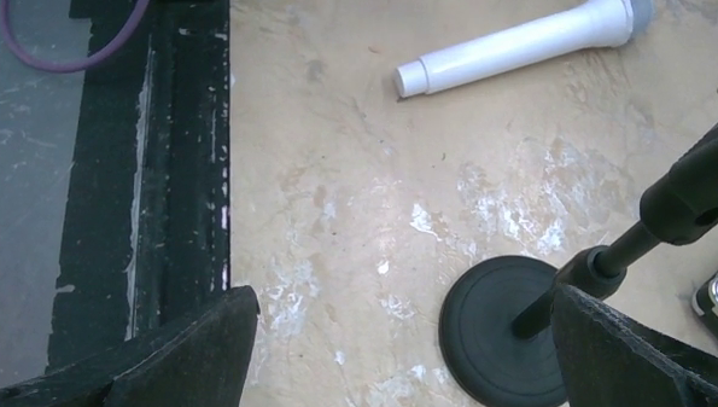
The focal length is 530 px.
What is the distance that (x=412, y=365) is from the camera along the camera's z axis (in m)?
0.348

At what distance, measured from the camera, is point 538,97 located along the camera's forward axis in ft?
1.452

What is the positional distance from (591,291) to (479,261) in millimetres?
150

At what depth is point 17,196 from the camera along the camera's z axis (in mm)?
393

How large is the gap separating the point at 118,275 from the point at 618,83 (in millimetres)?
430

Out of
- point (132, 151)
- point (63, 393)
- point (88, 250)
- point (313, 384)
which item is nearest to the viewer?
point (63, 393)

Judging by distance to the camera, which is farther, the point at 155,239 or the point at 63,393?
the point at 155,239

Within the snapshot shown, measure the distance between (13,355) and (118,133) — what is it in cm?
16.9

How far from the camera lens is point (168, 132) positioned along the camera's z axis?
0.421 m

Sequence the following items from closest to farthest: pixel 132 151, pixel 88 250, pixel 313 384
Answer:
pixel 313 384
pixel 88 250
pixel 132 151

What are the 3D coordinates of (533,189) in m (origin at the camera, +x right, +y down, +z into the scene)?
(0.139, -0.011, 0.405)

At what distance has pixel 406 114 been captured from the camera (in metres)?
0.434

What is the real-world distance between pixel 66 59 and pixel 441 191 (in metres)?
0.317

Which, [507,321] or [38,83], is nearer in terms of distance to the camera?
[507,321]

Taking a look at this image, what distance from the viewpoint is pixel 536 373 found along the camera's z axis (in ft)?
1.088

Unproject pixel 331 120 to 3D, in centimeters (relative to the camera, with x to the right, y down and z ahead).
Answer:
(-2.1, -6.6, 43.2)

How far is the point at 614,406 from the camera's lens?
99 mm

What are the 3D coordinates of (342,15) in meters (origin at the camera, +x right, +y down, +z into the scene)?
(-0.014, -0.167, 0.479)

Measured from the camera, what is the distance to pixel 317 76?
0.450 m

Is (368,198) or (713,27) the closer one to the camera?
(368,198)

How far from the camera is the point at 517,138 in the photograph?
0.425m

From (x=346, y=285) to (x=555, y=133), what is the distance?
0.706 feet

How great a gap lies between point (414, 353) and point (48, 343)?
0.237m
